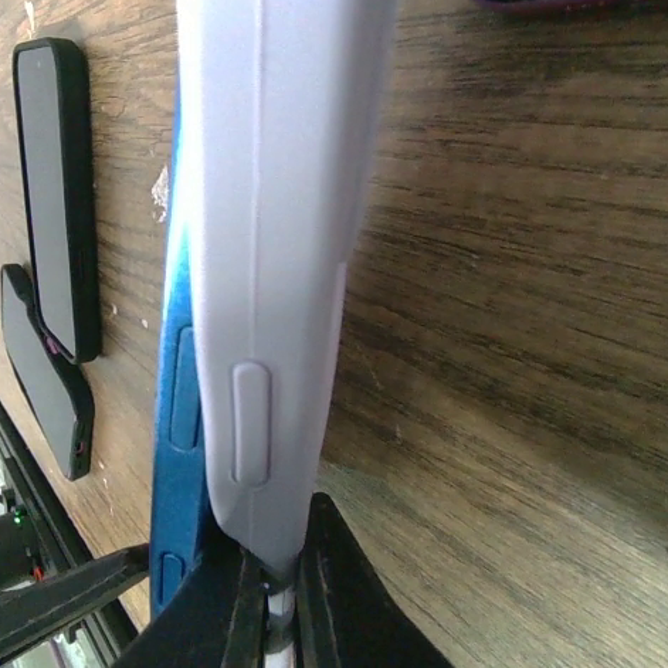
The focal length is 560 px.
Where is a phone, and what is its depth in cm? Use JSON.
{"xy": [48, 65], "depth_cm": 23.7}
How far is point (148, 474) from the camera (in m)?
0.260
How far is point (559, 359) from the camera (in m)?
0.093
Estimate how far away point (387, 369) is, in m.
0.125
